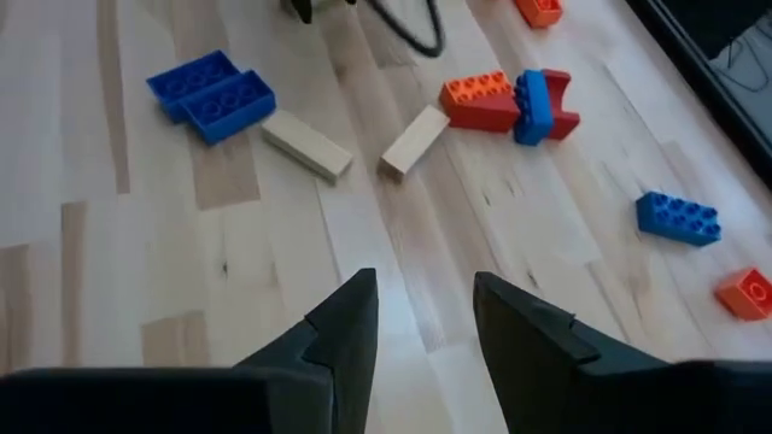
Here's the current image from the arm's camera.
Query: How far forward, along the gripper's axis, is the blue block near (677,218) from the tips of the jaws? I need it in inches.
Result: 8.6 in
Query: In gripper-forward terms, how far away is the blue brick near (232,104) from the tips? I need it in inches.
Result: 9.2 in
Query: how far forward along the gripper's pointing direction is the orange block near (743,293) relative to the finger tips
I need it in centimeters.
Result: 17.8 cm
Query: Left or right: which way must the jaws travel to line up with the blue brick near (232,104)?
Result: left
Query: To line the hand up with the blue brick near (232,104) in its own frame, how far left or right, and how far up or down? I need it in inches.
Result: 5.6 in to the left, 1.2 in up
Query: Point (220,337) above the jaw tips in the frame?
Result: no
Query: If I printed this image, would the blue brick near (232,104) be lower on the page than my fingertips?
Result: no
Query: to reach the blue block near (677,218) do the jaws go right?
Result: yes
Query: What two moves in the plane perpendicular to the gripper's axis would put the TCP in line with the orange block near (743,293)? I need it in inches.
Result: 10.7 in to the right, 4.5 in down
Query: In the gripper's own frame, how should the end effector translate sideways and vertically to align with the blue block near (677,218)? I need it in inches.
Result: 9.2 in to the right, 2.5 in down
